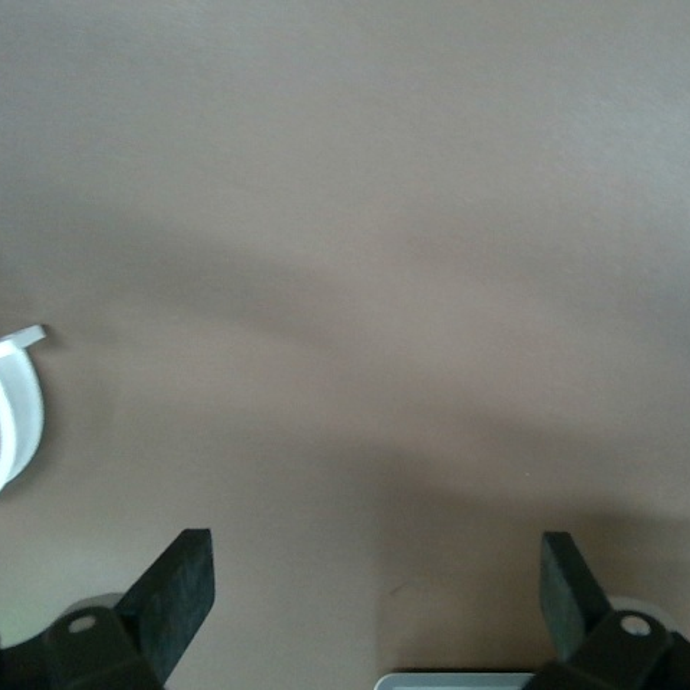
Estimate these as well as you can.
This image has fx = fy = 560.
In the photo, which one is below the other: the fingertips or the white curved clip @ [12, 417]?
The fingertips
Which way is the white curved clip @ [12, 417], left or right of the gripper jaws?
Left
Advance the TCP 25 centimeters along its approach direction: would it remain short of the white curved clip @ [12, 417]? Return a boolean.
False
